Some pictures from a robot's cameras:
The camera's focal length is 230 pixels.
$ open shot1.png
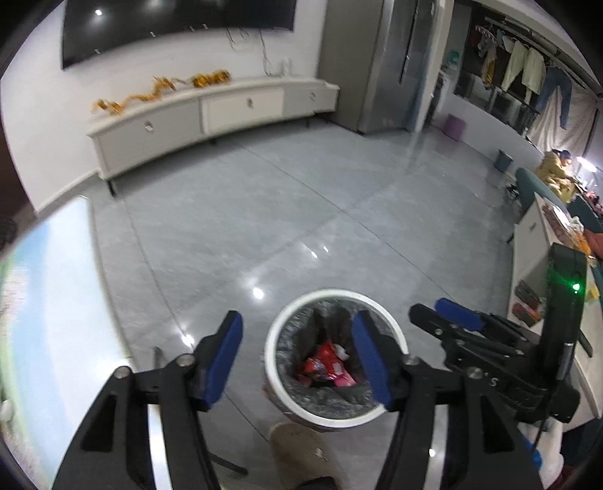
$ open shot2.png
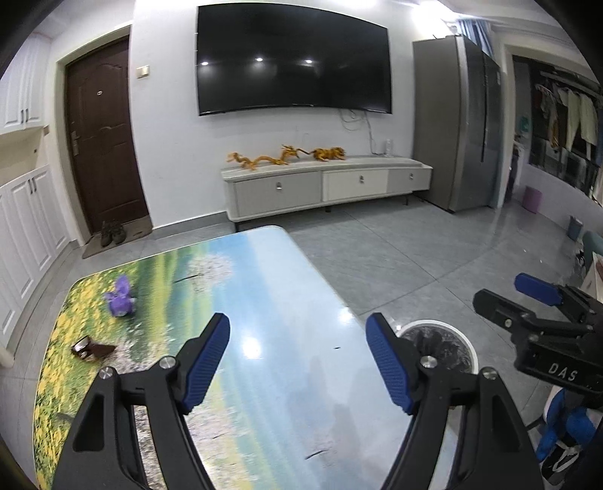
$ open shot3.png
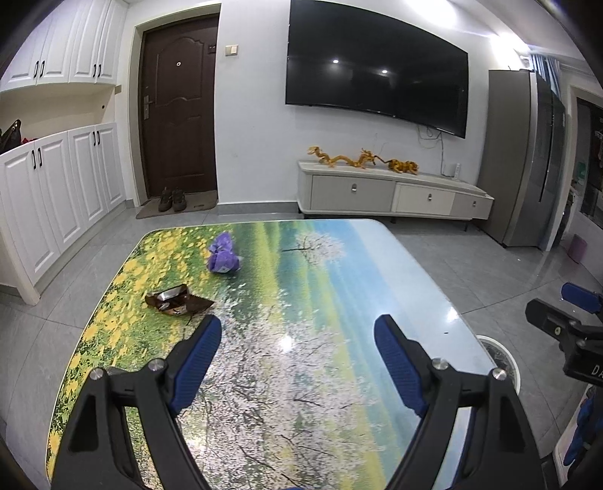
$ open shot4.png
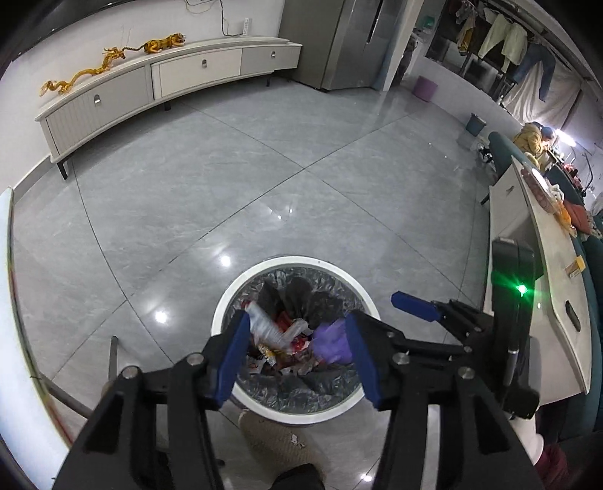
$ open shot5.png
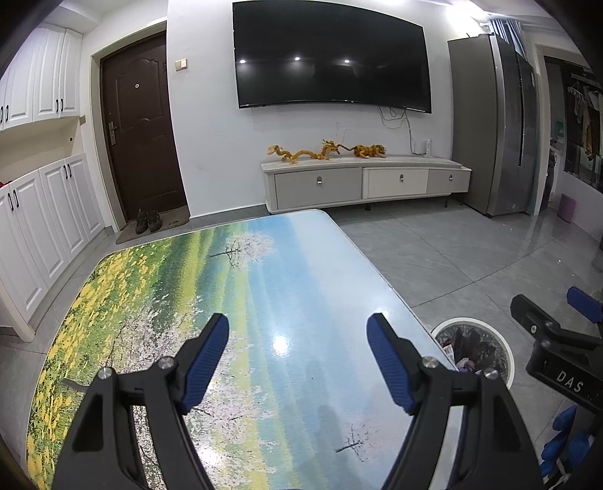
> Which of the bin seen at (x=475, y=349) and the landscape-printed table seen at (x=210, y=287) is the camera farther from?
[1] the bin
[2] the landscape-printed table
[1]
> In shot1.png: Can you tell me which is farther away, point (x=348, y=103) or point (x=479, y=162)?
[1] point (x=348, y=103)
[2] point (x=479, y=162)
[2]
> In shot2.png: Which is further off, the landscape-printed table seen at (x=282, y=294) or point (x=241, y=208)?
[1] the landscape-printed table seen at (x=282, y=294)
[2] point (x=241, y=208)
[2]
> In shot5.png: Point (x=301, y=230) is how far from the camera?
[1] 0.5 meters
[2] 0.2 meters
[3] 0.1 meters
[1]
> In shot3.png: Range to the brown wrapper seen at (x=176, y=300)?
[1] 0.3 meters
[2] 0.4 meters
[1]
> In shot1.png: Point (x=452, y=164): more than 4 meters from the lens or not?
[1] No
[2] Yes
[1]
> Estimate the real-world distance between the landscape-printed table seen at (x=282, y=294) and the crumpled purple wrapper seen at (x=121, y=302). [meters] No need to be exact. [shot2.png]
0.3 meters
